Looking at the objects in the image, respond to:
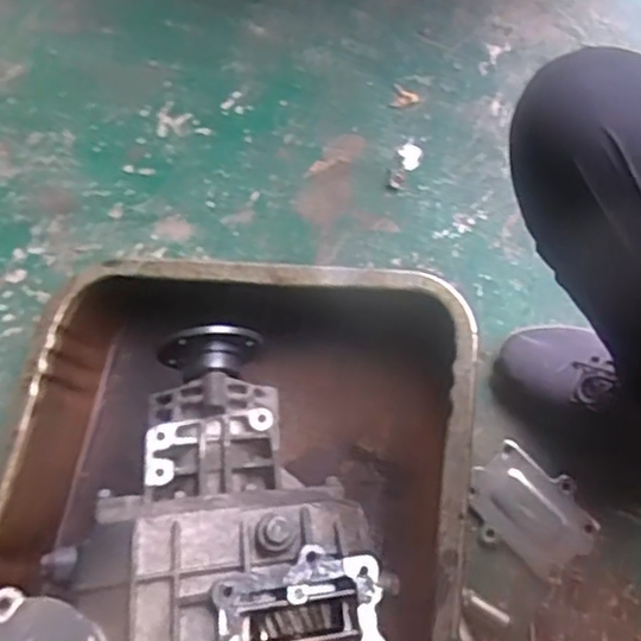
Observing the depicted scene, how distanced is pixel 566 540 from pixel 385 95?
562 millimetres

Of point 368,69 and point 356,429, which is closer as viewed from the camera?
point 356,429

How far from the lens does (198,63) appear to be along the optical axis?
978 mm

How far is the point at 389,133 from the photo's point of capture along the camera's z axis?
88.6 centimetres

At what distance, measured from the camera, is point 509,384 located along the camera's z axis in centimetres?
73.2

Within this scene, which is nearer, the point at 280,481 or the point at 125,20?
the point at 280,481

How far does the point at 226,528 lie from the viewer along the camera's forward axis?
0.62 meters

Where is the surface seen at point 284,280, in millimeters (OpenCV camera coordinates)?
(-33, -43, 743)

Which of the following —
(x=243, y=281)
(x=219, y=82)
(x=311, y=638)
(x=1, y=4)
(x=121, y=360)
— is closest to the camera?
(x=311, y=638)

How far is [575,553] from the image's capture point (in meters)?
0.70

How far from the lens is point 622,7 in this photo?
0.85 meters

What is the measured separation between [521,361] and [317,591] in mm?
286

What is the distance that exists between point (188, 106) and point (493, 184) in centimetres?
41.2

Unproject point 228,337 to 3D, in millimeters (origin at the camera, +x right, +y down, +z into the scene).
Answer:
(-82, 12, 721)

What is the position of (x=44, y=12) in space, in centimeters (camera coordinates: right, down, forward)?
(-38.4, -43.9, 105.3)

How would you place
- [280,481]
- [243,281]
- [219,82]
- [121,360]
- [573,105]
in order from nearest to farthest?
[573,105]
[280,481]
[243,281]
[121,360]
[219,82]

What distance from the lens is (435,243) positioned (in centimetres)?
82.7

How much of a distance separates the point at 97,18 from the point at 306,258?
485 mm

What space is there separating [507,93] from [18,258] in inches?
24.36

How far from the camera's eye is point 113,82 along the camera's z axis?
990 millimetres

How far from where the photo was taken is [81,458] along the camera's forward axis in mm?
837

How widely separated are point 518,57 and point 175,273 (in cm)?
50.3

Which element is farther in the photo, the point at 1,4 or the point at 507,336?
the point at 1,4
